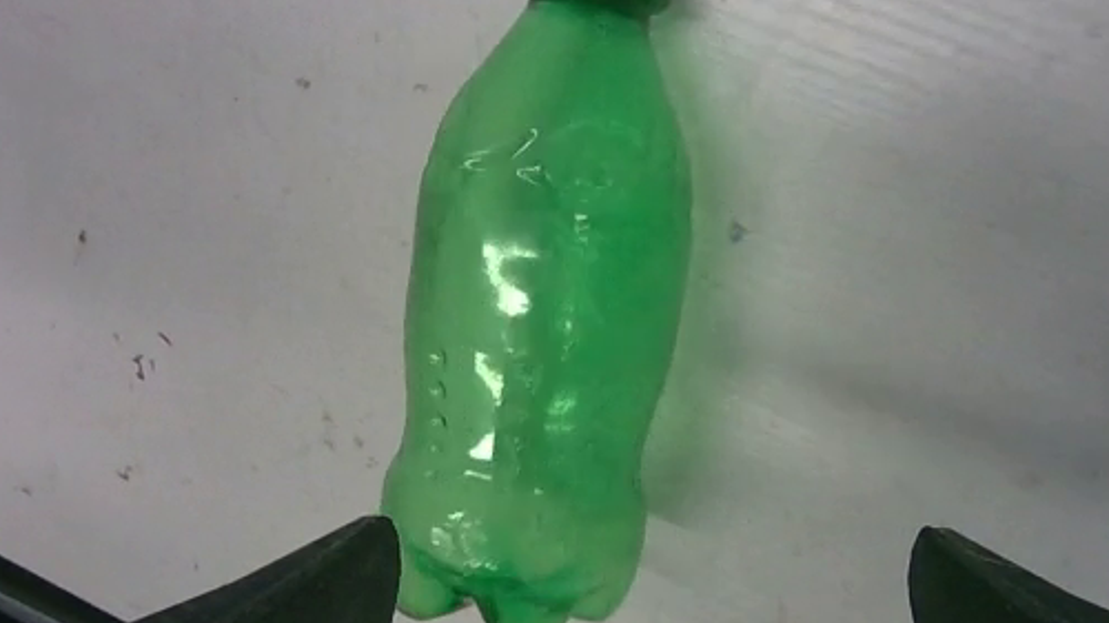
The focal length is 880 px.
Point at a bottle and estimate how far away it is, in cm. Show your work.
Pixel: (555, 185)
Edges: (414, 255), (683, 287)
Size in the image = sqrt((683 - 414)**2 + (287 - 255)**2) = 271 px
Real size ~ 5.6 cm
Distance from the camera = focal length * real size / size in the image = 880 * 5.6 / 271 = 18.2 cm
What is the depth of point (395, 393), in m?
0.26
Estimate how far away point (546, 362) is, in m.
0.17
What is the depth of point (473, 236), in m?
0.17
